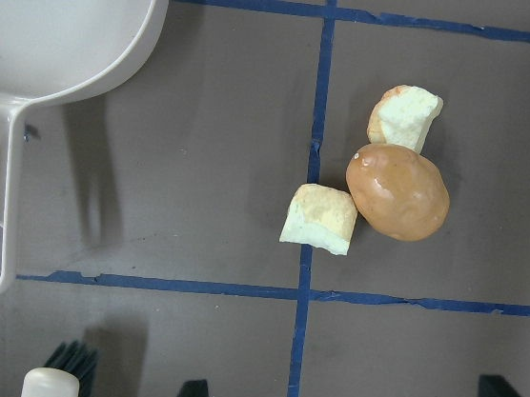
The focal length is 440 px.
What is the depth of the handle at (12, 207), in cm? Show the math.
Actual size: about 12.4 cm
Opposite edges: (12, 101), (12, 282)
Size in the image = 282 - 101 = 181 px
Depth = focal length * actual size / size in the image = 440 * 12.4 / 181 = 30.1 cm
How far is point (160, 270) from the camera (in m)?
0.378
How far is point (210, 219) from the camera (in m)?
0.376
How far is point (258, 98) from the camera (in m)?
0.366
